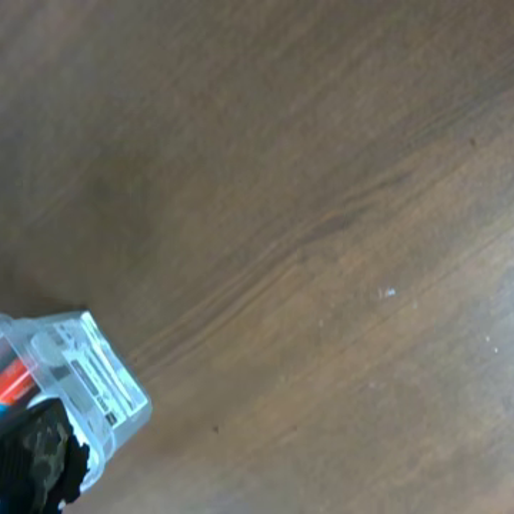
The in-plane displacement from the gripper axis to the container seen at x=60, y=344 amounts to 18 centimeters to the left and 13 centimeters down.
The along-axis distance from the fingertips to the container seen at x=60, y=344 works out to 21 centimeters.
